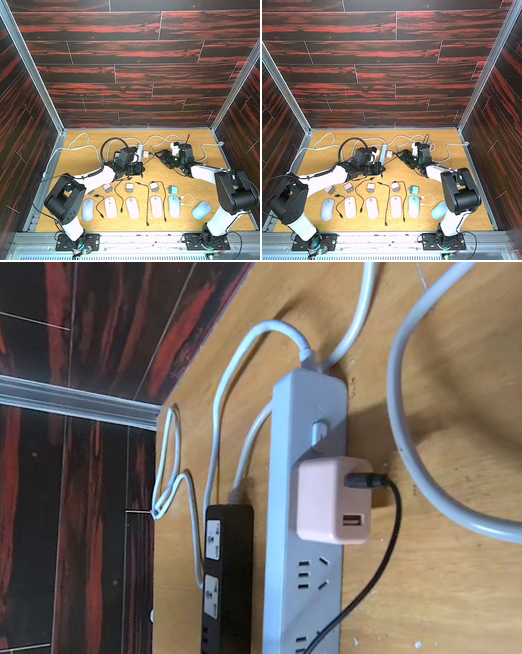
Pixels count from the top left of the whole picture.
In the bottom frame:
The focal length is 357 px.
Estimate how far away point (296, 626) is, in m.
0.204
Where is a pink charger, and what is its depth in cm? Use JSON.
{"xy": [332, 503], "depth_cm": 17.3}
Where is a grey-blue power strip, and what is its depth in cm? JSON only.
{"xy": [301, 582], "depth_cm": 20.5}
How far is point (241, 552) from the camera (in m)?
0.328
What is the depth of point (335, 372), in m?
0.242
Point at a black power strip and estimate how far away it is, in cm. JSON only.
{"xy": [225, 594], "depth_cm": 31.8}
